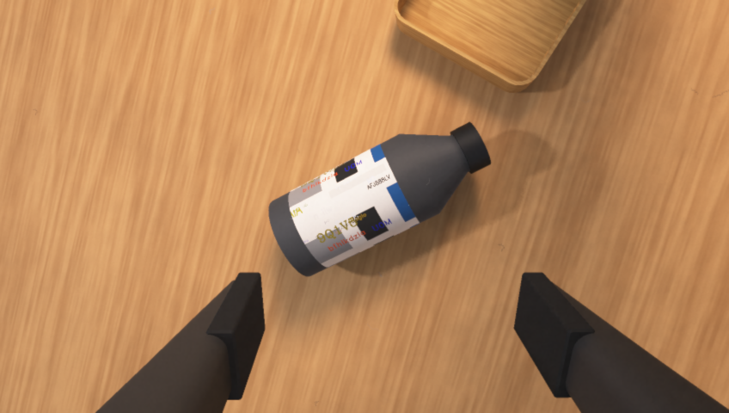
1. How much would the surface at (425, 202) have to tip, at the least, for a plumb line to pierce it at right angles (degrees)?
~39 degrees
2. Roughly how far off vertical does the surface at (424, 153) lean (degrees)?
~55 degrees
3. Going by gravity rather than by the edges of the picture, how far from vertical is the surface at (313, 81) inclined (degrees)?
~90 degrees
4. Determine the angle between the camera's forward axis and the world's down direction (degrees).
~9 degrees
